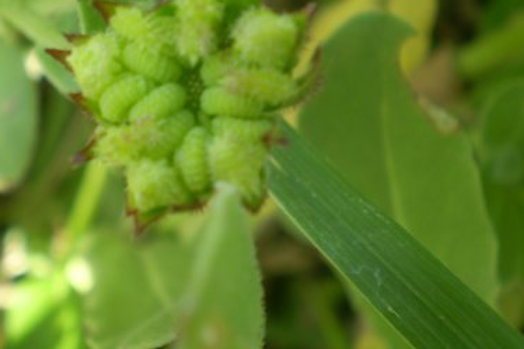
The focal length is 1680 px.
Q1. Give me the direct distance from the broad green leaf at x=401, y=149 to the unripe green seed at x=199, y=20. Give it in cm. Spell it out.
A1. Five centimetres.

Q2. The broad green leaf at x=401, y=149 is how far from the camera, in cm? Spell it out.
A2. Sixteen centimetres.

